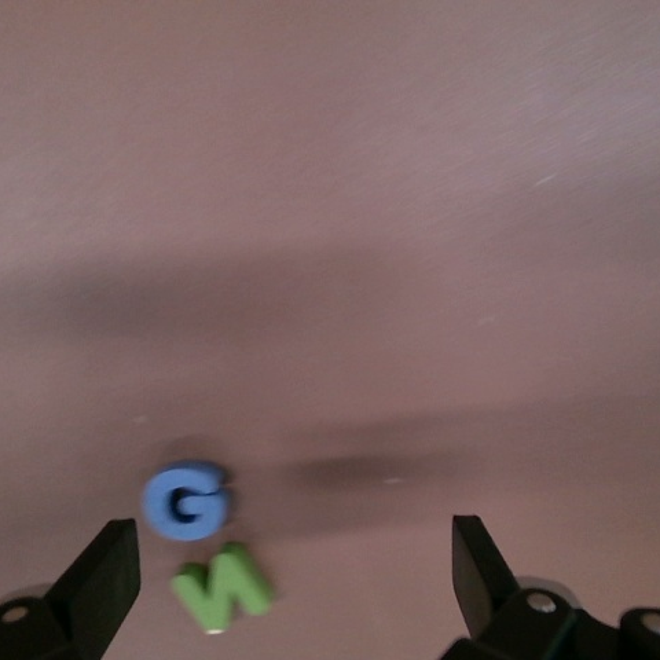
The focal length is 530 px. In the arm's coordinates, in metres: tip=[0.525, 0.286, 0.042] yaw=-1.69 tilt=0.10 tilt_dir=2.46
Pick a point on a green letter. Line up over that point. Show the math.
Green letter: at (237, 580)
Spot straight below the gripper: (308, 460)
Offset right in the image ≈ -0.029 m
Offset up in the image ≈ -0.051 m
Image right, in the arm's axes = (cos(yaw), sin(yaw)) = (cos(-1.69), sin(-1.69)) = (-0.119, -0.993)
Image up, in the arm's axes = (-sin(yaw), cos(yaw)) = (0.993, -0.119)
Move = offset right * image right + offset up * image up = -0.029 * (-0.119, -0.993) + (-0.051) * (0.993, -0.119) = (-0.047, 0.035) m
Goal = tip + move = (0.525, 0.286) + (-0.047, 0.035) = (0.478, 0.321) m
Length of the move = sqrt((-0.047)^2 + 0.035^2) = 0.059 m
Lined up before the move (within 0.02 m)? 0.059 >= 0.02, so no
